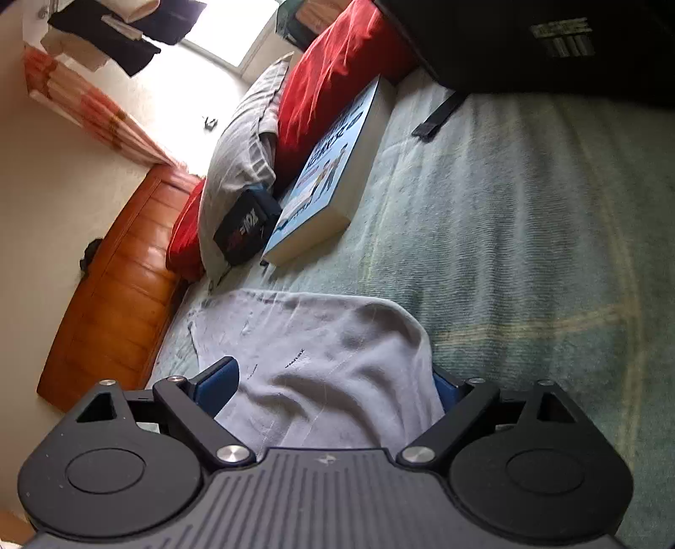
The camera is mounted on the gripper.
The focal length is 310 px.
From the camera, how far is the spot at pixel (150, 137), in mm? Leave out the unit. 1473
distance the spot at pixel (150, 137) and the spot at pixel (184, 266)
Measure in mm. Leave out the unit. 967
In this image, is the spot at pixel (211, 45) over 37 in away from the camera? Yes
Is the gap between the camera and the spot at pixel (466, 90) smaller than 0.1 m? No
